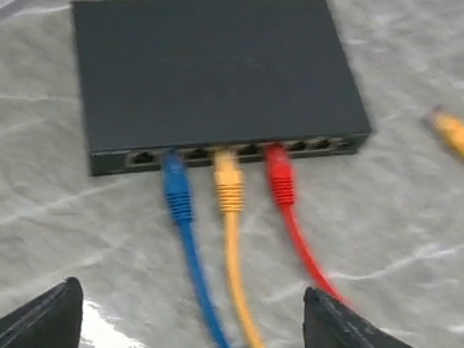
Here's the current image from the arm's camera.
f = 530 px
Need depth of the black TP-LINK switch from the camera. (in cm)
29 cm
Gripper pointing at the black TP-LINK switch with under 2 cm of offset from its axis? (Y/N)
N
